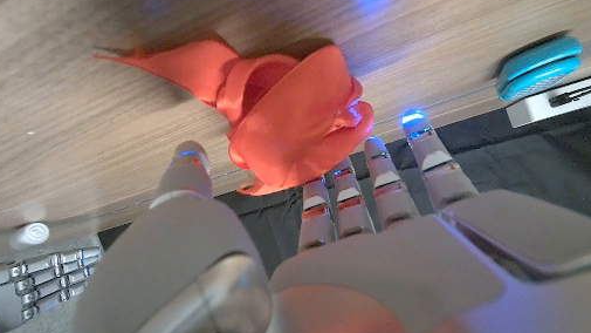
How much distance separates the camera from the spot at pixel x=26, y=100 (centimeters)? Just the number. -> 11.9
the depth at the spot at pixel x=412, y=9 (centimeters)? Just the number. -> 13.9
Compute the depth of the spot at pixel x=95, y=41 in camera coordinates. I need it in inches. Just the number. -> 3.9
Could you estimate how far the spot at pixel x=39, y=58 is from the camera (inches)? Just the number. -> 3.9
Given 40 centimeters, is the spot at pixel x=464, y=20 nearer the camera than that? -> yes
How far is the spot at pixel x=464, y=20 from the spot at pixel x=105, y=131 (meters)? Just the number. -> 0.242
